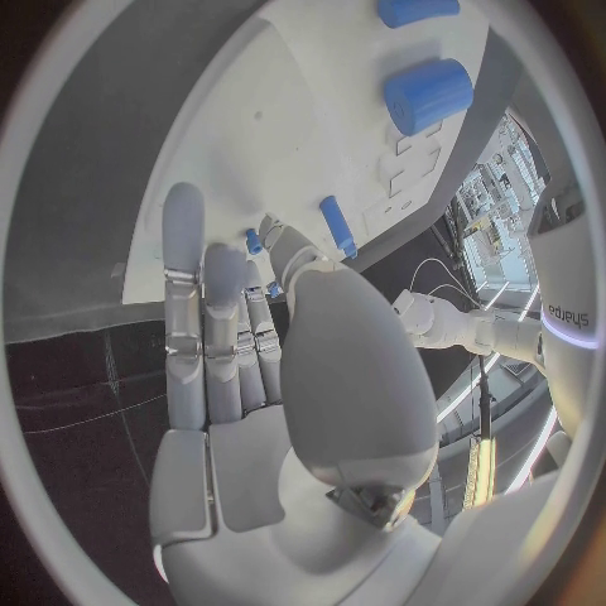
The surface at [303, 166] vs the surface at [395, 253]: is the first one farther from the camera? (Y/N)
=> N
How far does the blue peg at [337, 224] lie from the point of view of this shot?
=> ~14.1 cm
